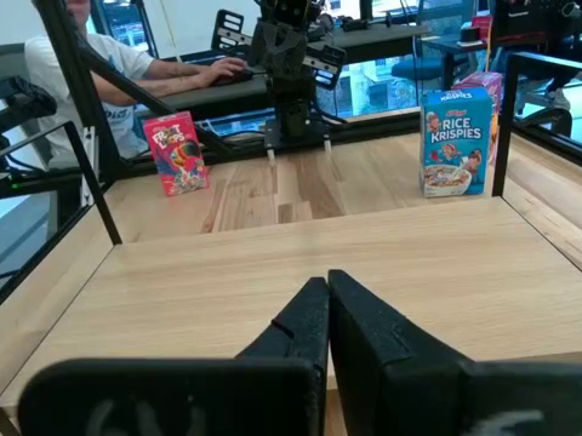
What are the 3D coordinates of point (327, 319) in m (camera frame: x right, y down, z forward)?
(0.007, 0.020, 0.077)

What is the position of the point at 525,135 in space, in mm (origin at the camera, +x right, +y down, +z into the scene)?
(389, -138, 652)

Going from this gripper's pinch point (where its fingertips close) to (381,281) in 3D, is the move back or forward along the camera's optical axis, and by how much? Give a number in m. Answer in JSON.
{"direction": "forward", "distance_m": 0.196}

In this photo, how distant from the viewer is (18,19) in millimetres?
2294

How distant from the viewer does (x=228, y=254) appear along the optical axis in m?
0.373

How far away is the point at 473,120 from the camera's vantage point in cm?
45.4

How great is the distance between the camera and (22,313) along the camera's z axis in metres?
0.415

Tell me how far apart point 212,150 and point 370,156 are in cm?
29.7

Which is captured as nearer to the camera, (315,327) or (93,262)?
(315,327)

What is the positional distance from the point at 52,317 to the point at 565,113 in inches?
30.40

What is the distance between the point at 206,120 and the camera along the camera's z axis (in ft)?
3.529

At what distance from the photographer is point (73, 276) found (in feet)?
1.532

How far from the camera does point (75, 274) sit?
46.9 centimetres

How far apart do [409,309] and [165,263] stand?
0.225 meters

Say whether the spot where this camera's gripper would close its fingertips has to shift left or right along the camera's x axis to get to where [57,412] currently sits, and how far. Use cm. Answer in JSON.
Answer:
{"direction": "left", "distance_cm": 3.3}

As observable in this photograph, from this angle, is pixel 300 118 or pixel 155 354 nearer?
pixel 155 354

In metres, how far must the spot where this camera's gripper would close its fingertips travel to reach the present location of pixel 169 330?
0.218

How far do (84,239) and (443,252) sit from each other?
1.562 ft

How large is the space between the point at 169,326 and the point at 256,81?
931 millimetres

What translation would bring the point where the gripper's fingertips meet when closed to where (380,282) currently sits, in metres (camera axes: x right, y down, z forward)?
(0.058, 0.031, 0.195)

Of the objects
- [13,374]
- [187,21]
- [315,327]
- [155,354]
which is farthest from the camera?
[187,21]

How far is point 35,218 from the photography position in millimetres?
2684

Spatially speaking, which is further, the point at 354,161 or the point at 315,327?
the point at 354,161

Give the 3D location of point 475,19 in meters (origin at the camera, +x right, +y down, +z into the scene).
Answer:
(1.130, -1.213, 2.402)

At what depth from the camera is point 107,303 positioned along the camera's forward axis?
332mm

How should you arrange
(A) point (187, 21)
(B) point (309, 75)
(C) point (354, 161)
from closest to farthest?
(B) point (309, 75) < (C) point (354, 161) < (A) point (187, 21)

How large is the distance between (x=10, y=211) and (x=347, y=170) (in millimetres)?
3076
